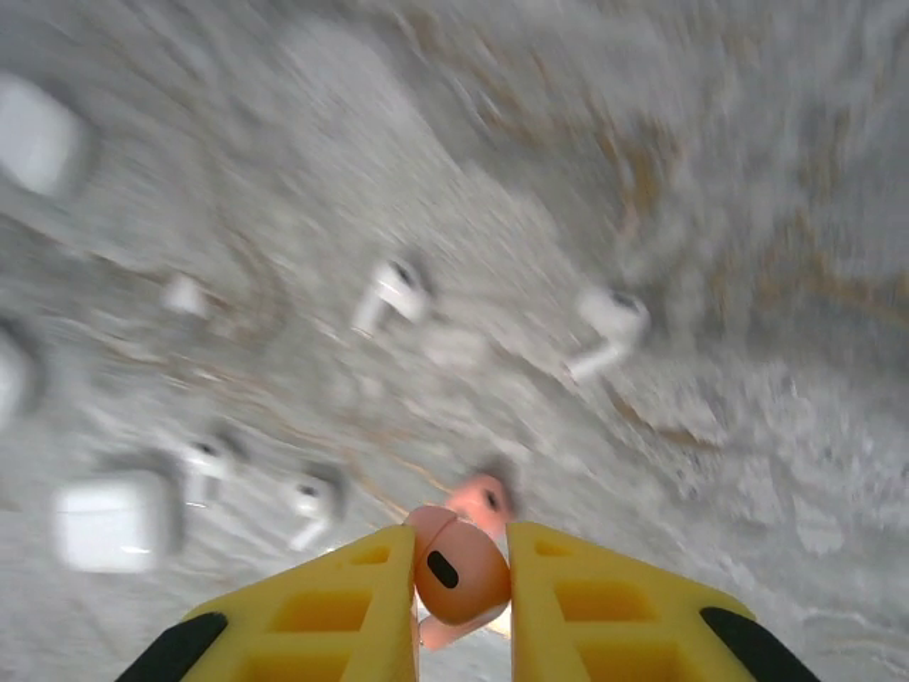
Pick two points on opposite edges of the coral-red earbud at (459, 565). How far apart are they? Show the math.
Physical size ≈ 2.0 cm
Endpoints: (451, 510), (470, 629)
Size in pixels = sqrt((470 - 451)^2 + (629 - 510)^2) = 121 px
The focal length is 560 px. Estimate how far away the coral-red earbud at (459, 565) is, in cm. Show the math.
Depth = focal length * physical size / size in pixels = 560 * 2.0 / 121 = 9.3 cm
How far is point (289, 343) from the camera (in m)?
0.229
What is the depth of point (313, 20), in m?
0.226
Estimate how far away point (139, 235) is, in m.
0.261
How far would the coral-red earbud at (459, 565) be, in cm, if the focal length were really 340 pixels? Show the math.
Depth = focal length * physical size / size in pixels = 340 * 2.0 / 121 = 5.6 cm
